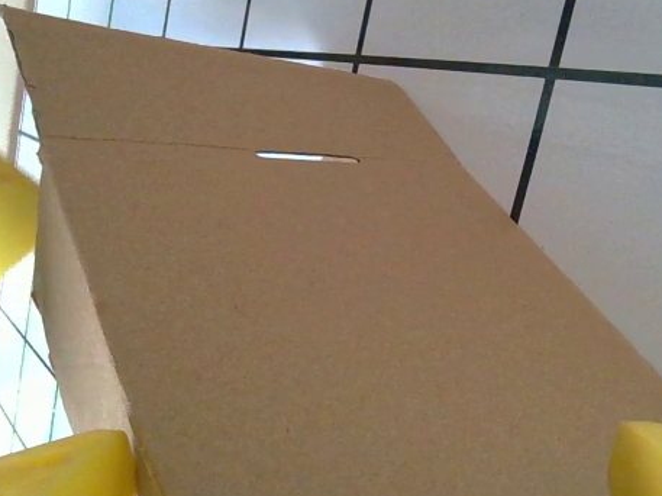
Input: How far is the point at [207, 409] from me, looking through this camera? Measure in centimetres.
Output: 9.8 cm
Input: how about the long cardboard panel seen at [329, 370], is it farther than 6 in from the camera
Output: No
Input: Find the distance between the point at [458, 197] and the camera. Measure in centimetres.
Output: 19.7 cm
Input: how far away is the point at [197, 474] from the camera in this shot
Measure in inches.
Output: 3.5 in
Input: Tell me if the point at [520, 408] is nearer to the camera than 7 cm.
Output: No
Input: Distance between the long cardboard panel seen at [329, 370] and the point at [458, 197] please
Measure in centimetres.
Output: 10.3 cm
